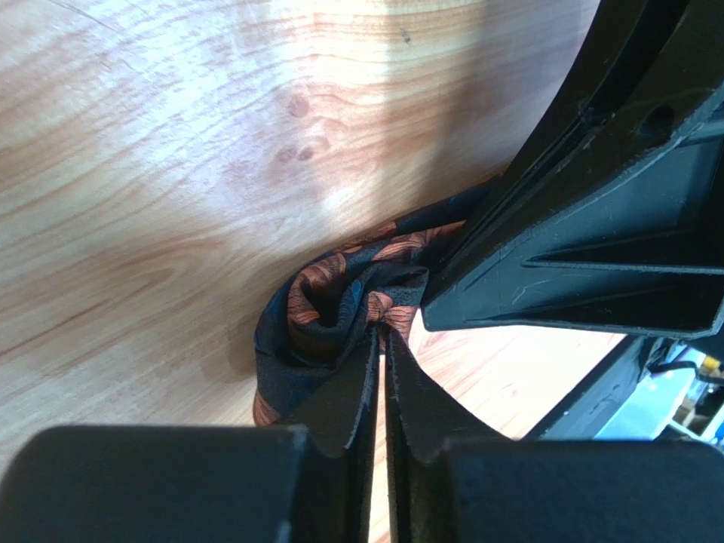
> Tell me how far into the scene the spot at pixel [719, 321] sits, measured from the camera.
~0.124 meters
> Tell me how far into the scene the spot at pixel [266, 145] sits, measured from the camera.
~0.110 meters
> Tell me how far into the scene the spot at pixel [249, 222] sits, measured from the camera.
~0.116 meters
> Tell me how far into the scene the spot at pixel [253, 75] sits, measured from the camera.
~0.101 meters
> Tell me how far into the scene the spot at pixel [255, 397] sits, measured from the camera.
~0.144 meters
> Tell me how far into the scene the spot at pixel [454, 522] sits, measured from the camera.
~0.033 meters
